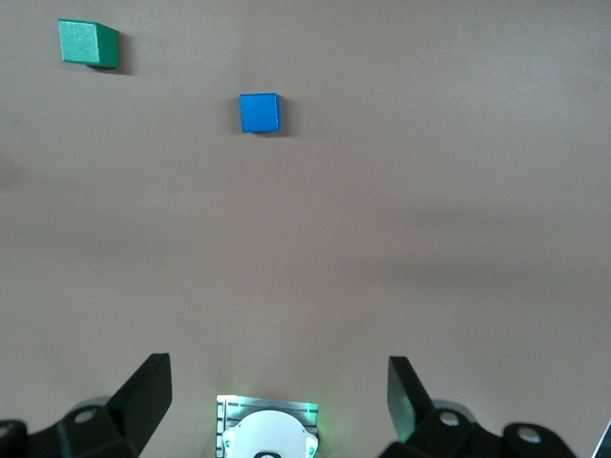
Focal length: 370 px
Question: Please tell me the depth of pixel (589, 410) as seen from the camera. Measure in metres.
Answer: About 0.710 metres from the camera.

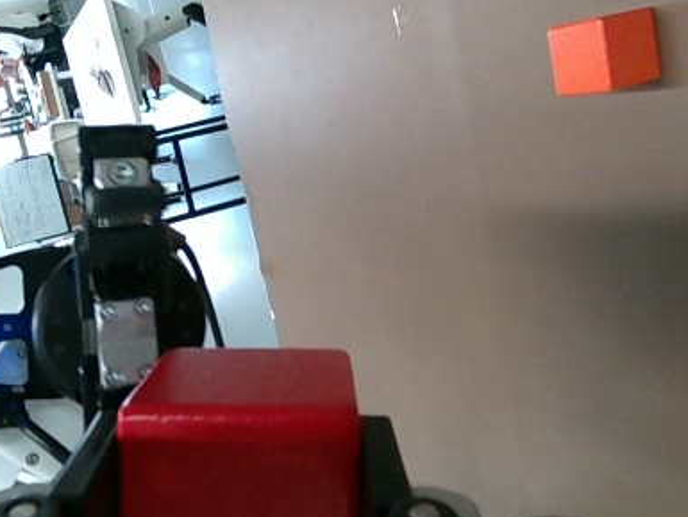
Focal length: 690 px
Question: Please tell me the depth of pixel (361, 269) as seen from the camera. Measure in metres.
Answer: About 1.026 metres from the camera.

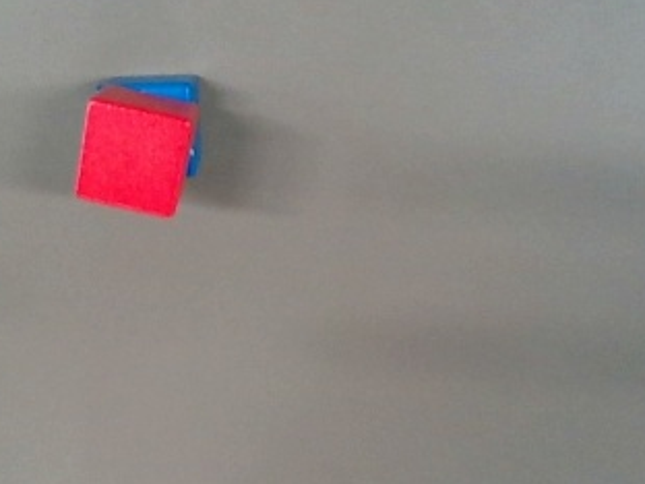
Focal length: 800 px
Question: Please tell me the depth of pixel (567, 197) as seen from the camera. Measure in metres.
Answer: About 0.502 metres from the camera.

